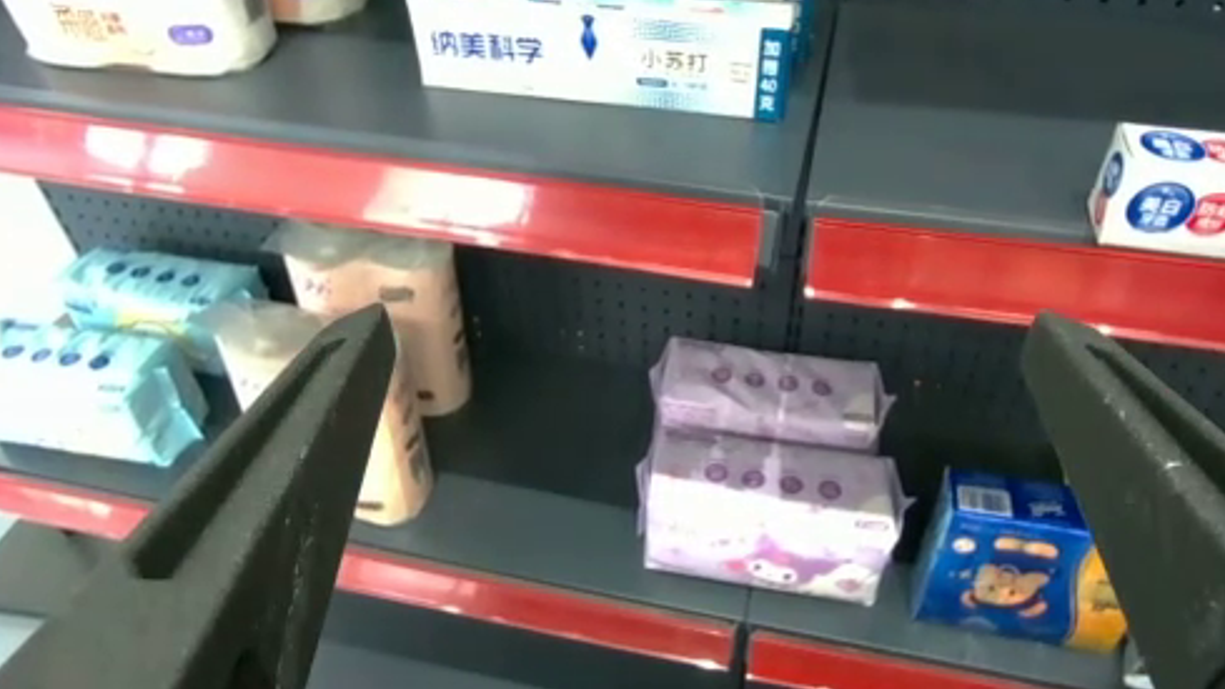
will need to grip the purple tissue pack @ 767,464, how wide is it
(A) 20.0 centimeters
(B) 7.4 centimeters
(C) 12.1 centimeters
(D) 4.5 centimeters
C

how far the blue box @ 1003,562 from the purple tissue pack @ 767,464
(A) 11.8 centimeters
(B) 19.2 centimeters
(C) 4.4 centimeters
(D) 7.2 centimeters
B

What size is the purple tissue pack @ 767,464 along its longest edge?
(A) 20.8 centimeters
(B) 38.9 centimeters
A

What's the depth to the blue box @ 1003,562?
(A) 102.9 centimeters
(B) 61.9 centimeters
B

